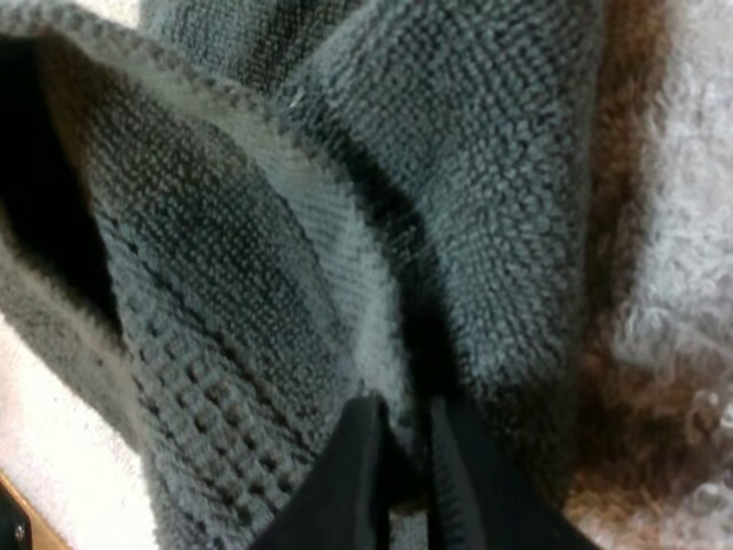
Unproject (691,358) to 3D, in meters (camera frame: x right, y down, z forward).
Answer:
(0.048, 0.011, 0.107)

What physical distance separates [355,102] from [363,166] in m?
0.011

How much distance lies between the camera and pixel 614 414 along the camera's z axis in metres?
0.117

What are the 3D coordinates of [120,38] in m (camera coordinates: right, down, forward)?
(-0.047, -0.045, 0.129)

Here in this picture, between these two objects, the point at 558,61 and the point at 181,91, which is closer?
the point at 558,61

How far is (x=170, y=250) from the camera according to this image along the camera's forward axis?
0.132 metres

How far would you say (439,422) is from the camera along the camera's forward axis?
93mm

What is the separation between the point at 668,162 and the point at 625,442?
0.046m

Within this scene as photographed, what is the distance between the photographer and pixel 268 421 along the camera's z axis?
128 millimetres

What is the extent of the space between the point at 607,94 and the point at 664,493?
64mm

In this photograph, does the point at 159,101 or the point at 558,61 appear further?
the point at 159,101

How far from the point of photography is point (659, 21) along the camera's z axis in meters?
0.104

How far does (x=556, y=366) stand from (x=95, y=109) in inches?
3.87

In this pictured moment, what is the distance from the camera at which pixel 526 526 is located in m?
0.069

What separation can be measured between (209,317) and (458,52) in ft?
0.212

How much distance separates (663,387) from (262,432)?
0.226ft

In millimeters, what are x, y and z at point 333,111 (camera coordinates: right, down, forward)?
(-7, -30, 122)

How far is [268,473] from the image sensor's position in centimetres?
12.7

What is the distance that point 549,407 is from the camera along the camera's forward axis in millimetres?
111

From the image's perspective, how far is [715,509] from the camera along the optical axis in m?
0.107
